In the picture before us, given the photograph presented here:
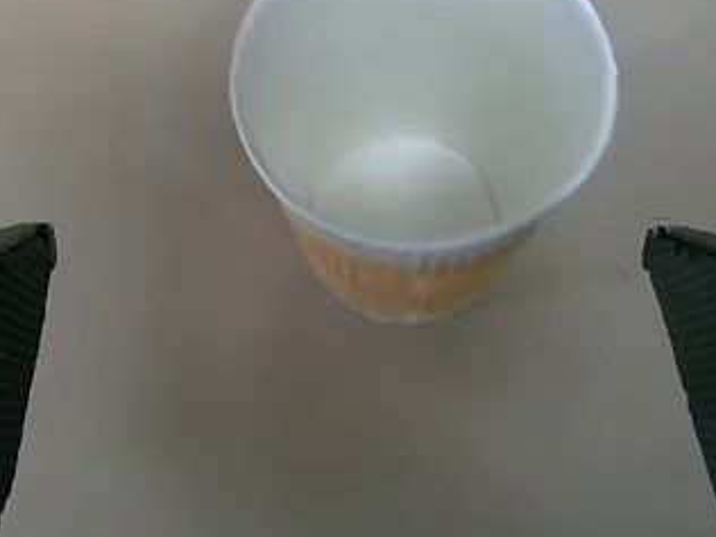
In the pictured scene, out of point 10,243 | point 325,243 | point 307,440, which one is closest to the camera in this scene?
point 10,243

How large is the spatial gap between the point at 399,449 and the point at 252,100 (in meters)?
0.101

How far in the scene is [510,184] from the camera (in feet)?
0.749

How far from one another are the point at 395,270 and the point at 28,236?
94 millimetres

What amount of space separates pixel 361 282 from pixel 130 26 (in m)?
0.134

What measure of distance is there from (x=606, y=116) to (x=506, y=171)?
64 mm

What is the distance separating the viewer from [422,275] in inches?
7.09

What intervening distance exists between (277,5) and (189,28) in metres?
0.106

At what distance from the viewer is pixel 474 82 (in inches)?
8.49

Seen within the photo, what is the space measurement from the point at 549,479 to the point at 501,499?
0.013 meters

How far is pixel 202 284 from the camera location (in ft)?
0.808

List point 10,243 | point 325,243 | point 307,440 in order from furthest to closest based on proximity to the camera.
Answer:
point 307,440 > point 325,243 > point 10,243

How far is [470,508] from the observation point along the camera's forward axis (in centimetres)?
23.0

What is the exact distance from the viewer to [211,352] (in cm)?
23.9

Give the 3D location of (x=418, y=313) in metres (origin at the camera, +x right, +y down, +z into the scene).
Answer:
(0.014, 0.011, 0.225)

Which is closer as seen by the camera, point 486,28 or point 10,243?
point 10,243

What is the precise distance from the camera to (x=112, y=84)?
0.884 ft

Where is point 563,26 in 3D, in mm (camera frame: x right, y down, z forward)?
(41, -48, 180)

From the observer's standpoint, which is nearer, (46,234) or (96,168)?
(46,234)

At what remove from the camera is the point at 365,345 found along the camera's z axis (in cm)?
24.1

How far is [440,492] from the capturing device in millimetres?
231

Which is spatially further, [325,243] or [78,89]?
[78,89]

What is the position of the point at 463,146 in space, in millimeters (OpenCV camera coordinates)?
(27, -33, 240)
